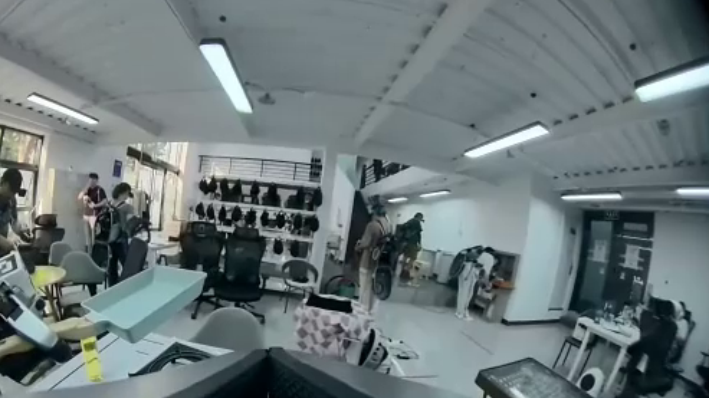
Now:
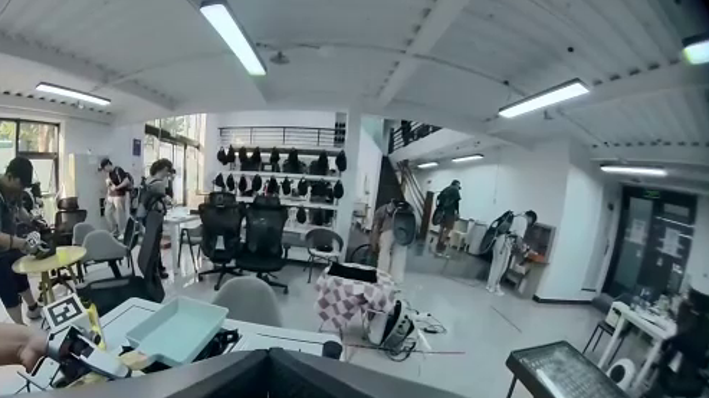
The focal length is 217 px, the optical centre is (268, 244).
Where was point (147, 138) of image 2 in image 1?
[128, 160]
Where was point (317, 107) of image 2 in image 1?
[296, 144]
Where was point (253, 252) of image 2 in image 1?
[231, 281]
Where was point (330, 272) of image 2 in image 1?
[307, 302]
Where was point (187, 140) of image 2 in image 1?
[168, 165]
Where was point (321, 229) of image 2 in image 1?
[297, 260]
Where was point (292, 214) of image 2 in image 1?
[270, 245]
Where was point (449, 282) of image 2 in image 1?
[419, 310]
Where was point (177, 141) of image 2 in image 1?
[158, 166]
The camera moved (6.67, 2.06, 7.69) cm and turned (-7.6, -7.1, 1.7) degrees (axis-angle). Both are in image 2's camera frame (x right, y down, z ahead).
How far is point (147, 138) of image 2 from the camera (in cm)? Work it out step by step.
Match in image 1: (128, 160)
Lens distortion: too large to triangulate
Depth ≈ 460.0 cm
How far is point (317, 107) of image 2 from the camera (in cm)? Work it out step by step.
Match in image 1: (296, 144)
Lens distortion: too large to triangulate
Depth ≈ 323.2 cm
